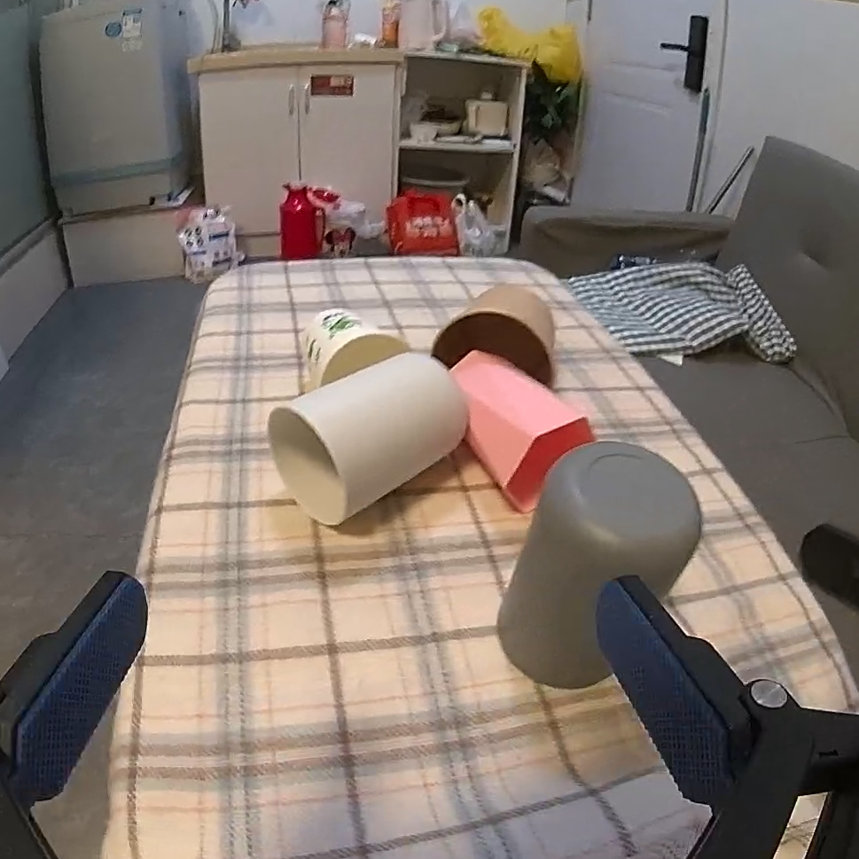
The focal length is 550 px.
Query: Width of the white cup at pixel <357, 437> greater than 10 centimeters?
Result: no
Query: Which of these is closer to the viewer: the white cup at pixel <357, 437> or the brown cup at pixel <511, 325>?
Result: white cup
